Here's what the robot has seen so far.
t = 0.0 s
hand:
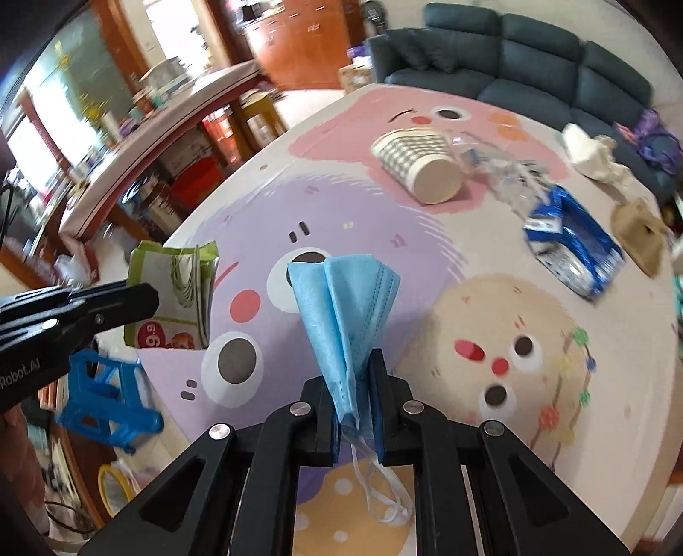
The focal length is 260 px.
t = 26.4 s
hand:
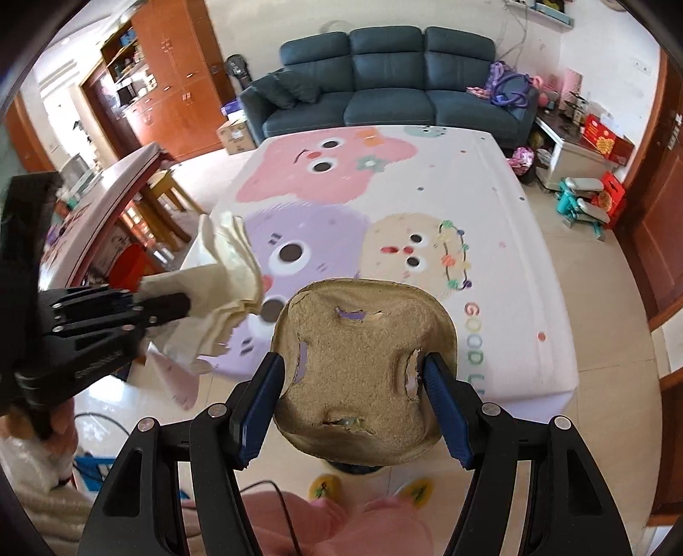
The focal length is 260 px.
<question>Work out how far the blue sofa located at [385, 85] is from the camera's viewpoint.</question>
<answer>The estimated depth of the blue sofa located at [385, 85] from the camera is 166.9 cm.</answer>
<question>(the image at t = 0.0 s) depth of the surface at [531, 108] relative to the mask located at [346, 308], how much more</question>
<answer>Relative to the mask located at [346, 308], the surface at [531, 108] is further back by 77.4 cm.</answer>
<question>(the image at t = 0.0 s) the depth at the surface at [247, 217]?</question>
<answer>The camera is separated from the surface at [247, 217] by 27.1 cm.</answer>
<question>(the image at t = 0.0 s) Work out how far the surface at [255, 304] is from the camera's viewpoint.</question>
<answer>Relative to the camera, the surface at [255, 304] sits at a depth of 21.2 cm.</answer>
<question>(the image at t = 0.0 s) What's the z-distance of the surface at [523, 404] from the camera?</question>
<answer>The surface at [523, 404] has a depth from the camera of 13.7 cm.</answer>
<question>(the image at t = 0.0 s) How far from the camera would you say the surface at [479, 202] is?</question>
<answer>The surface at [479, 202] has a depth from the camera of 22.2 cm.</answer>
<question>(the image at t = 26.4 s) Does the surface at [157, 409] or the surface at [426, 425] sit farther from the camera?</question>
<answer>Of the pair the surface at [157, 409] and the surface at [426, 425], the one farther out is the surface at [157, 409].</answer>
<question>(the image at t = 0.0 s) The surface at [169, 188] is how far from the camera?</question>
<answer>As far as I can tell, the surface at [169, 188] is 117.5 cm from the camera.</answer>
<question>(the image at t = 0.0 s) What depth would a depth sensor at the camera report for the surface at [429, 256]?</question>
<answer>Measured from the camera, the surface at [429, 256] is 20.3 cm away.</answer>
